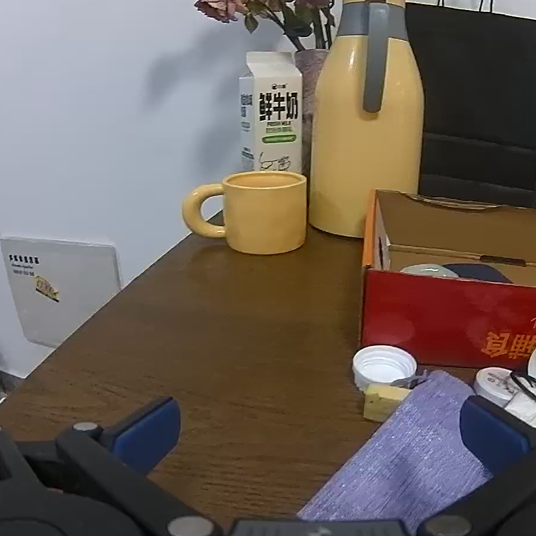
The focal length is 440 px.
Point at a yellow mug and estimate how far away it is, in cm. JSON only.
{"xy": [262, 204], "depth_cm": 45.9}
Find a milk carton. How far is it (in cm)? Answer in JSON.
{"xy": [269, 92], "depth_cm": 55.8}
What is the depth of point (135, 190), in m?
0.85
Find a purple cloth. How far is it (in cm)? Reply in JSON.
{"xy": [413, 467], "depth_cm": 20.6}
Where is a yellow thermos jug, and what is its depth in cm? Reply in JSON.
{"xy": [370, 98], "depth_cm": 44.6}
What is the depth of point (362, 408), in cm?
26.6
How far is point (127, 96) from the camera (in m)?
0.77
